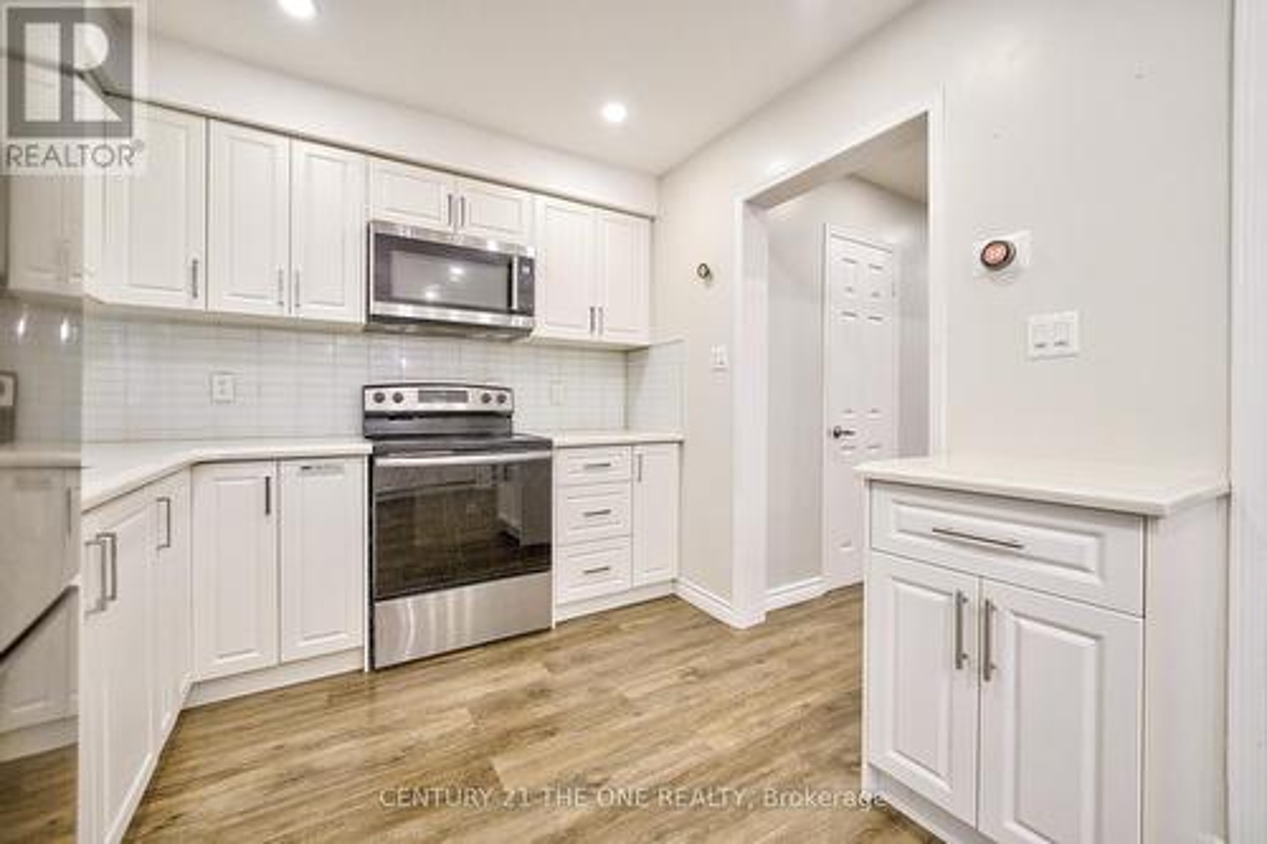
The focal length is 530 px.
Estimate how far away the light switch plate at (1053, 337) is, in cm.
146.4
